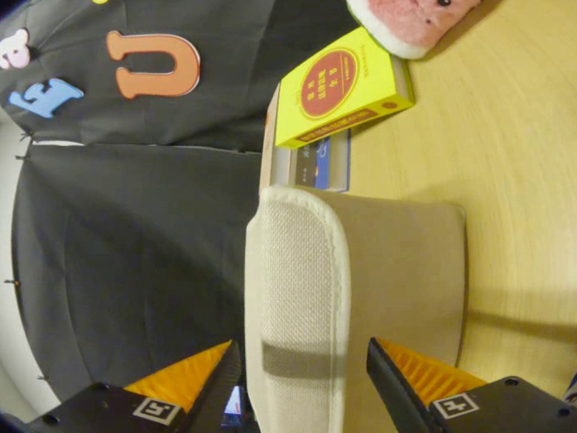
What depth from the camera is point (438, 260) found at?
177 mm

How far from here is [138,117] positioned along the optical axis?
82.6 centimetres

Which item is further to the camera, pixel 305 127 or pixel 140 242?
pixel 140 242

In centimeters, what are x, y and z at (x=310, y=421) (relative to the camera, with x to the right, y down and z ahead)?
(1.0, 14.0, 11.2)

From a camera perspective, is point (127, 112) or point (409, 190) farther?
point (127, 112)

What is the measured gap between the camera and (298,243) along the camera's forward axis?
5.10 inches

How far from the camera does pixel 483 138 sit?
180 mm

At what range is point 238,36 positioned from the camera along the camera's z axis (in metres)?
0.48

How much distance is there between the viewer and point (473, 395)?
0.05 meters

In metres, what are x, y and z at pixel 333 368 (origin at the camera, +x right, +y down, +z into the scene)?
(0.022, 0.091, 0.117)

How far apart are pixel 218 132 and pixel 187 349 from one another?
3.285 feet

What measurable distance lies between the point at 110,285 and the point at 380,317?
1.10m

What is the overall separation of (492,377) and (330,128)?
40.6 centimetres

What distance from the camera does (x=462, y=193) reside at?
0.682 feet

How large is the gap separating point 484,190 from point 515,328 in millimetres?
136

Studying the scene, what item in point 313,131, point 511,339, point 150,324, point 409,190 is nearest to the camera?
point 511,339

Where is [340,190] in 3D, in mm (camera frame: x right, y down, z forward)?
(86, -51, 435)

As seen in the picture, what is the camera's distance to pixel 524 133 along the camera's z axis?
0.442 ft

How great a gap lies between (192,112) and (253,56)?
352 mm

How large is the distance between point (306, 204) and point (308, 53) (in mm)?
593

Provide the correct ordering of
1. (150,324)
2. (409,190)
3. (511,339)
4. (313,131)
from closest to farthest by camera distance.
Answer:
(511,339)
(409,190)
(313,131)
(150,324)

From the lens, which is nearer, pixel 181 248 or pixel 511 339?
pixel 511 339

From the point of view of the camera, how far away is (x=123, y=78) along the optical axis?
23.90 inches
